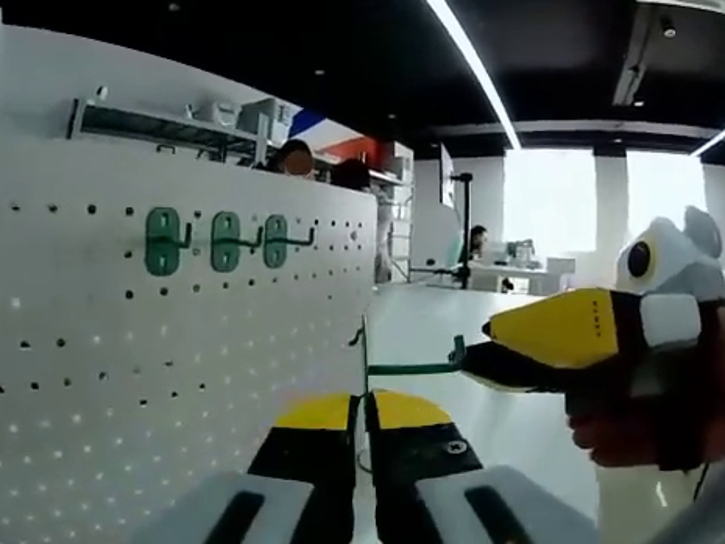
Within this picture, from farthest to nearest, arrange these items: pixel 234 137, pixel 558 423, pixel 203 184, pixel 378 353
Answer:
pixel 234 137 > pixel 378 353 > pixel 558 423 > pixel 203 184

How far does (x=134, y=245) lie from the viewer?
0.168 metres

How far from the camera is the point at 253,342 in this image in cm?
26.2

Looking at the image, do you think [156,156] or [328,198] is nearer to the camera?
[156,156]

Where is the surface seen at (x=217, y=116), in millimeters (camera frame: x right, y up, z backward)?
(-1158, 1215, -2226)

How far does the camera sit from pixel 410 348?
0.925 metres

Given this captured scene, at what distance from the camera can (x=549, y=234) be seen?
15.688 ft

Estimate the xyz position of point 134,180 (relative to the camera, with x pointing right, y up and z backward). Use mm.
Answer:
(-140, 53, -161)

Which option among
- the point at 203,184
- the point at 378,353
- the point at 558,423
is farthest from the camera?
the point at 378,353

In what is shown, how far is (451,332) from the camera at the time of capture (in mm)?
1075

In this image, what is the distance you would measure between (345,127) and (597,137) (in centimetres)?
416.4

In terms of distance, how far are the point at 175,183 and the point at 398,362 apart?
728 millimetres

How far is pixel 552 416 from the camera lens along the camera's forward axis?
503mm

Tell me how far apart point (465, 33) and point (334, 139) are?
2.701 metres

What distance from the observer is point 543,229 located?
189.69 inches

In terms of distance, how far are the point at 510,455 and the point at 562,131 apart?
553.6 centimetres

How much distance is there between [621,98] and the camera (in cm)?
292.6

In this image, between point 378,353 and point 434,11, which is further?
point 434,11

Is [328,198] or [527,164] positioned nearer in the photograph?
[328,198]

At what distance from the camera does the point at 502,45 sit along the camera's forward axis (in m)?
2.448

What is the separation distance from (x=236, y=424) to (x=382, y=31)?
3.082 metres

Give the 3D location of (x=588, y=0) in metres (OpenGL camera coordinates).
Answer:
(1.855, 2.086, -1.461)

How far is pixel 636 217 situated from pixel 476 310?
4.955 m
